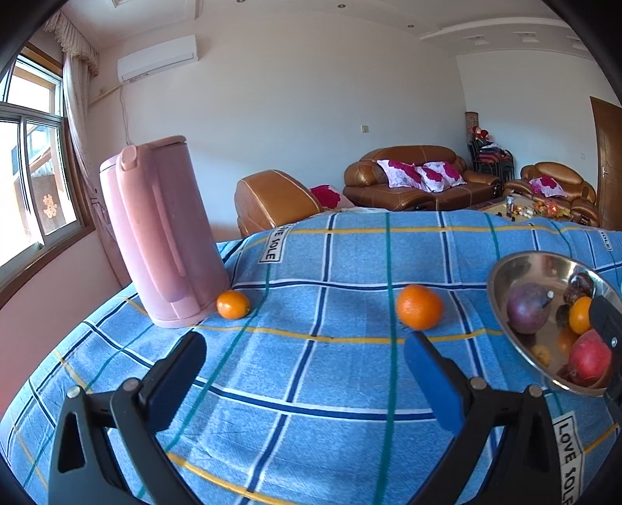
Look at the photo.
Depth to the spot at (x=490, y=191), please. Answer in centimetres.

227.1

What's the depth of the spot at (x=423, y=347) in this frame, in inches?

3.6

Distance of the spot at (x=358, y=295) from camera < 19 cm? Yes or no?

no

